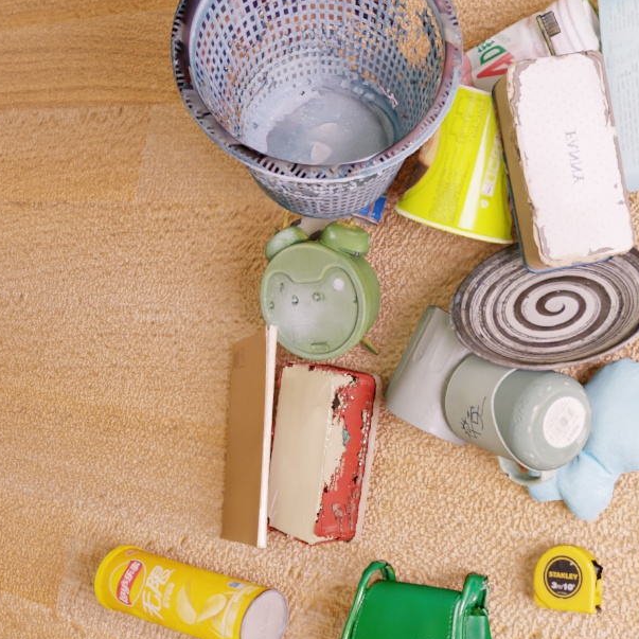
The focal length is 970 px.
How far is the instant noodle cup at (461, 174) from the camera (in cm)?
87.0
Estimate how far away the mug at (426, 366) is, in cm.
89.7
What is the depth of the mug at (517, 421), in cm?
81.1
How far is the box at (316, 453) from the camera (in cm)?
92.9
